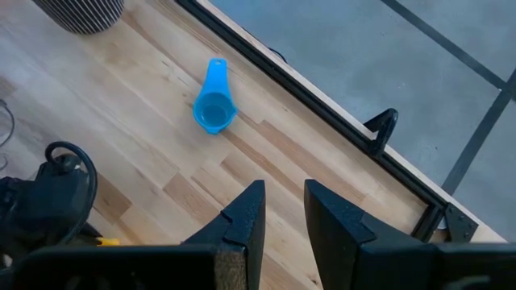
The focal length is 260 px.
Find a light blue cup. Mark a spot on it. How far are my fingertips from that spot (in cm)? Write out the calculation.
Where the fingertips would meet: pixel (288, 190), depth ~ 10.9 cm
Light blue cup: pixel (214, 105), depth ~ 44.0 cm
Forward = object depth - fingertip depth = 44.0 - 10.9 = 33.1 cm
Right of the fingertips ~ -9.3 cm
Down from the fingertips ~ -8.6 cm
Total distance = sqrt(forward**2 + right**2 + down**2) = sqrt(33.1**2 + (-9.3)**2 + (-8.6)**2) = 35.4 cm
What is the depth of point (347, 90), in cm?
145.0
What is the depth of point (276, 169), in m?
0.45
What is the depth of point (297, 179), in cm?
45.4
